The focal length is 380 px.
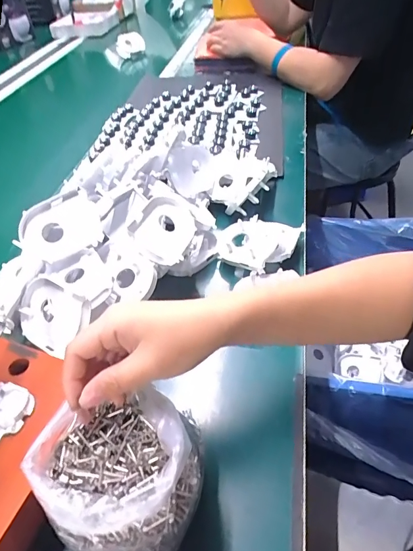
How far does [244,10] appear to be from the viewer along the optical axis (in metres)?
1.092

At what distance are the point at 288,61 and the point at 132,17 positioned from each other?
85.0 centimetres

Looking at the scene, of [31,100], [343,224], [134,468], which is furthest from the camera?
[31,100]

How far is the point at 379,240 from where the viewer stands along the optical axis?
78.5cm

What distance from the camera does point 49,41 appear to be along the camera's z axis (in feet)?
4.320

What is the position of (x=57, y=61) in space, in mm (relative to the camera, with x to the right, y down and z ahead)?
(-540, -776, 1394)

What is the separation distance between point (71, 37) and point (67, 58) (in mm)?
179

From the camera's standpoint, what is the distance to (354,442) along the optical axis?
1.686 feet

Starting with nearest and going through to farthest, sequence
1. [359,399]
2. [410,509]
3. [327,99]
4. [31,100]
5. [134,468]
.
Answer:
1. [134,468]
2. [410,509]
3. [359,399]
4. [327,99]
5. [31,100]

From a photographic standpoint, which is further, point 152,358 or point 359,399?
point 359,399

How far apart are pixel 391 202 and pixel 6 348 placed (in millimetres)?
1526

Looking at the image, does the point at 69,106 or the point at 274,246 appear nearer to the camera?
the point at 274,246

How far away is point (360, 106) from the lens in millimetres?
967

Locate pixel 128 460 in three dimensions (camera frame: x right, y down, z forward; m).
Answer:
(-0.052, 0.124, 0.257)

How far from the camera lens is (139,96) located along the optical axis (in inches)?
32.66

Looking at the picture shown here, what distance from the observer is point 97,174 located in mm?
493

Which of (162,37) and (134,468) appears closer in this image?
(134,468)

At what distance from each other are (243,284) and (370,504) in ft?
1.019

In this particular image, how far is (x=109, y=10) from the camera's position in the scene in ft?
4.536

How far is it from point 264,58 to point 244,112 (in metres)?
0.280

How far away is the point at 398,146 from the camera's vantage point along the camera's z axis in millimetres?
1016

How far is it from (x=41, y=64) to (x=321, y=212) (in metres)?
1.195

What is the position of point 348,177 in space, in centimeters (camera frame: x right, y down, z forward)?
(39.1, -26.9, 106.1)
